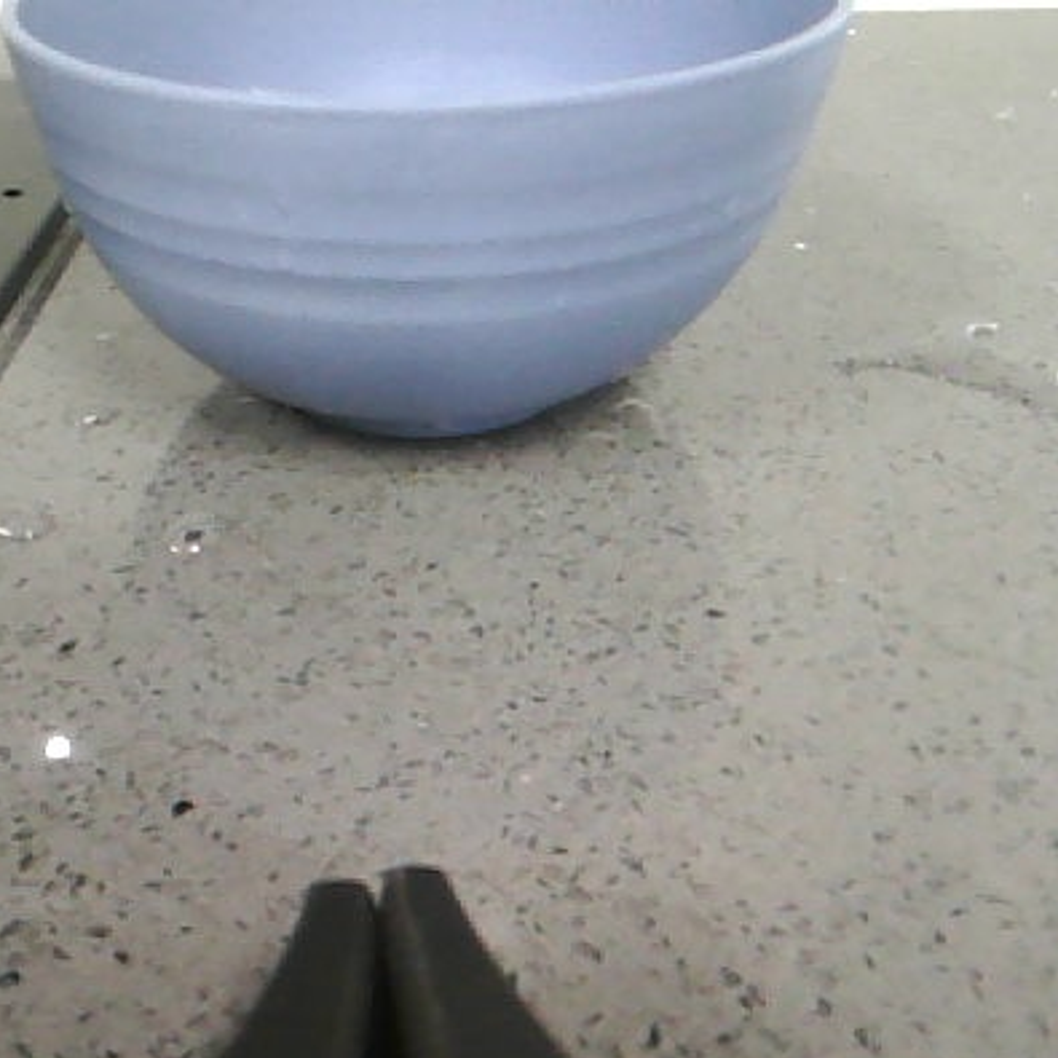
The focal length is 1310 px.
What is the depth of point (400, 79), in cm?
33.2
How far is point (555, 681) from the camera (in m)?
0.198
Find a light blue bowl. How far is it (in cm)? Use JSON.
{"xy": [413, 204], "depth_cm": 19.0}
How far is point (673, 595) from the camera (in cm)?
21.4
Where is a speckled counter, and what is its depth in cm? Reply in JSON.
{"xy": [727, 673], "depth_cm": 19.9}
